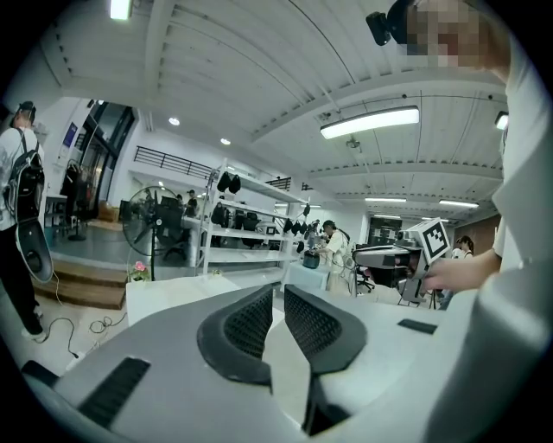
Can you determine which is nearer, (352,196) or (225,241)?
(225,241)

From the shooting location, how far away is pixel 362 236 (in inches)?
171.06

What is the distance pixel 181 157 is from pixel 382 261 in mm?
6686

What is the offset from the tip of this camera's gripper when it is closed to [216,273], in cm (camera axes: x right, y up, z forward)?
(-47.5, -35.4, 81.1)

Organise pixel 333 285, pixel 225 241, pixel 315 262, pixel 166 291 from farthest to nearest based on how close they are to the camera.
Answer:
1. pixel 225 241
2. pixel 315 262
3. pixel 333 285
4. pixel 166 291

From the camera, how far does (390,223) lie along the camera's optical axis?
13.686 ft

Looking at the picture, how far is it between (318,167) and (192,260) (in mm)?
3597

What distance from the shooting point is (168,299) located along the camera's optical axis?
506 millimetres

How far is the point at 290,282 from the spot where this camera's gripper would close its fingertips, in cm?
208.4

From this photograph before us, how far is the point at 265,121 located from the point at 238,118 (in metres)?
0.47

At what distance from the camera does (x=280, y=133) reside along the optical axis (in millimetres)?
2142

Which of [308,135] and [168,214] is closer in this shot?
[168,214]

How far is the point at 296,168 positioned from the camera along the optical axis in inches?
129.96

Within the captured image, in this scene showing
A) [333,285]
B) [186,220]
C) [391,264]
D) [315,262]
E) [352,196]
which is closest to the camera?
[391,264]

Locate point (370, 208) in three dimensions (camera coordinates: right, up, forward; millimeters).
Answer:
(3688, 491, 4506)

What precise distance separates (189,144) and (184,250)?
481.9 centimetres

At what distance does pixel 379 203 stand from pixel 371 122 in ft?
14.01

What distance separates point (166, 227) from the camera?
1.76 meters

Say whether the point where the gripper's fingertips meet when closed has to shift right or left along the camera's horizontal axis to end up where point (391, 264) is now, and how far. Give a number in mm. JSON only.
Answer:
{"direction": "right", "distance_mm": 202}

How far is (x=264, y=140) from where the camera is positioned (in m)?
2.40

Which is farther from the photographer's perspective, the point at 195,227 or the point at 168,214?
the point at 195,227

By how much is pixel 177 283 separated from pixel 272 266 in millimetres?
2668

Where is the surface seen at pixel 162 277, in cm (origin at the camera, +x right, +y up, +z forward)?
(-171.7, -84.5, 151.1)

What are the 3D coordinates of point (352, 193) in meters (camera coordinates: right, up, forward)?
(2.821, 1.050, 4.446)

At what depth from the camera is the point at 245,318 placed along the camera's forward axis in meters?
0.07

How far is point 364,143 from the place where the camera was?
1874mm

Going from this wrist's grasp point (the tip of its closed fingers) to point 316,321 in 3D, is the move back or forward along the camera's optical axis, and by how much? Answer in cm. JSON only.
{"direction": "back", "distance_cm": 3.9}
